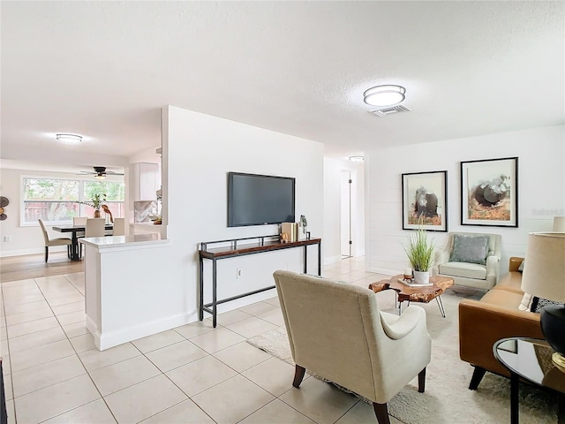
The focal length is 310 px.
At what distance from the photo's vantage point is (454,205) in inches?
195

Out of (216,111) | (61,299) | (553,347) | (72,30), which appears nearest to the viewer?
(553,347)

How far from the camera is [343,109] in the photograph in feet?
11.2

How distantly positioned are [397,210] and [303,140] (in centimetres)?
222

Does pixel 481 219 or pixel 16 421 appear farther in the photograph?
pixel 481 219

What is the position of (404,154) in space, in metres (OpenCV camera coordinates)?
(2.18, -1.03, 5.50)

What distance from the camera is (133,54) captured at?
2131 mm

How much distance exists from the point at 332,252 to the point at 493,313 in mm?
4893

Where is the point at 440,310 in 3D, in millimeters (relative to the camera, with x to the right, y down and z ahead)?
(1954, 1221, 3820)

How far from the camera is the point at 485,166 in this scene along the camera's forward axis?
4625mm

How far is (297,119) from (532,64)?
2230 mm

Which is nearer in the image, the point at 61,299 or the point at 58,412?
the point at 58,412

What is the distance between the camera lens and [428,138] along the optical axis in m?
4.88

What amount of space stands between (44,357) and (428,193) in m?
5.43

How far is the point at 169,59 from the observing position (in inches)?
87.2

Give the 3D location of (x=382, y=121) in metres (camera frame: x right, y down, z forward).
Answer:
(1.28, -1.15, 3.93)

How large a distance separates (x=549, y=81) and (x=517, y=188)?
215cm

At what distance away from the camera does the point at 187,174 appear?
11.3ft

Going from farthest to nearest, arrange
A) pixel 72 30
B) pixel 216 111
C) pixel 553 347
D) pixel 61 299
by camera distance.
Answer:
pixel 61 299, pixel 216 111, pixel 72 30, pixel 553 347

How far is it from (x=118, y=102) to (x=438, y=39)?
2.93m

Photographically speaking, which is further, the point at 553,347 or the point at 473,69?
the point at 473,69

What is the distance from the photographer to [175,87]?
2.75m

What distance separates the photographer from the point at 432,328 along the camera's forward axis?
3.28 m
